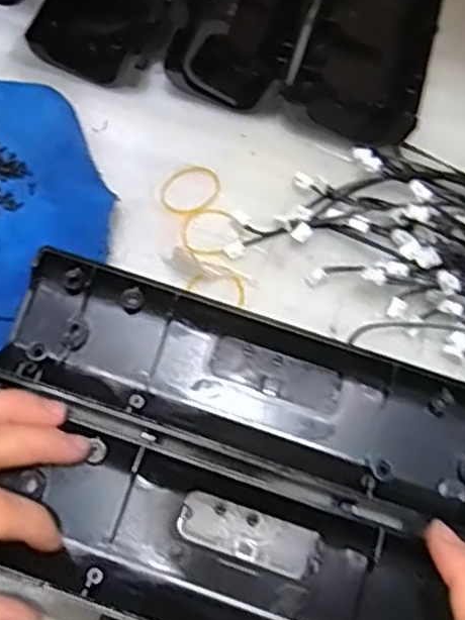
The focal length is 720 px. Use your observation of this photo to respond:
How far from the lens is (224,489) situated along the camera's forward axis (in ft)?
1.05

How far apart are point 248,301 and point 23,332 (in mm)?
111

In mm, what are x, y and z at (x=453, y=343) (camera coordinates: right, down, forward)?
(107, 16, 357)

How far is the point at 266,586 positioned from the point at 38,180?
0.743 ft

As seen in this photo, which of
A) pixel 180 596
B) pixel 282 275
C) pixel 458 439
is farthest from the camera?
pixel 282 275

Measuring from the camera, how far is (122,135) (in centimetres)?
39.4

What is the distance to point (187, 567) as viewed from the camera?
306mm

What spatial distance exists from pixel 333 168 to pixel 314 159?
0.01m

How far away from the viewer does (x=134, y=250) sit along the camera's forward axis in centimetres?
36.7

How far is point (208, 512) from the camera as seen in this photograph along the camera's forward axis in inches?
12.49

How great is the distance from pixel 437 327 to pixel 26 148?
23.0 cm

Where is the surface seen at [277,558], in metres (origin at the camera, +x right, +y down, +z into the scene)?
(0.019, 0.105, 0.312)

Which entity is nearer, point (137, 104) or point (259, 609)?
point (259, 609)

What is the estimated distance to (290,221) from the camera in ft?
1.22

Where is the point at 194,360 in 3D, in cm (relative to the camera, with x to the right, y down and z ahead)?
(-1.8, 2.4, 34.2)

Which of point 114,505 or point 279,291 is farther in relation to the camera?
point 279,291

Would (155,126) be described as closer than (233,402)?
No

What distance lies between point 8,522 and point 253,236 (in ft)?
0.60

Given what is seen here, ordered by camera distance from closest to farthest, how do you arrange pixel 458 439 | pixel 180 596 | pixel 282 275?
pixel 180 596, pixel 458 439, pixel 282 275

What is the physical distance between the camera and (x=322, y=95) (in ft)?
1.32

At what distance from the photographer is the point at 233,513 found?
1.046ft

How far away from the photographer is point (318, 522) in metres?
0.32

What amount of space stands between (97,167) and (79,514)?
178 millimetres
